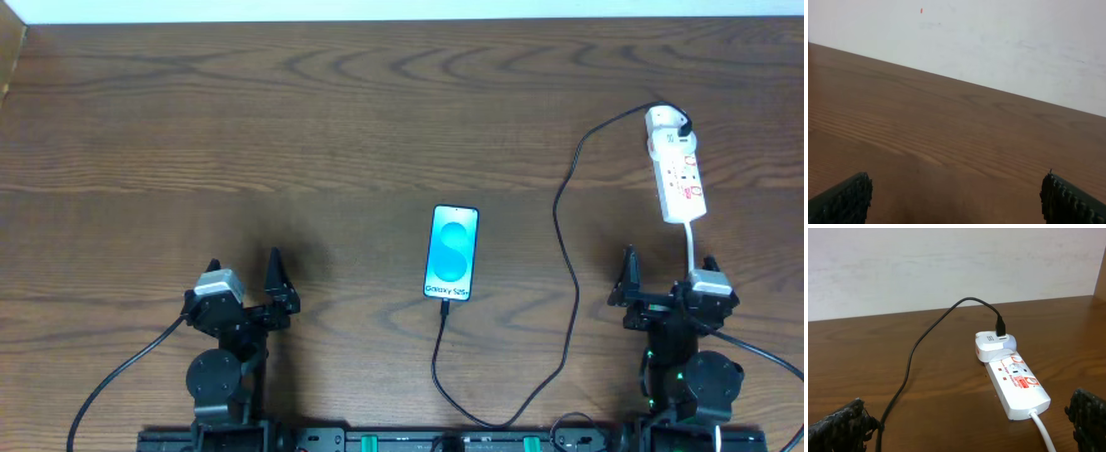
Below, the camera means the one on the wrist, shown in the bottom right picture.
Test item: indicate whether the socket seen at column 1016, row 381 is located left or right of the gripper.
right

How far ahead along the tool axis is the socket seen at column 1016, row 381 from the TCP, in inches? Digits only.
7.1

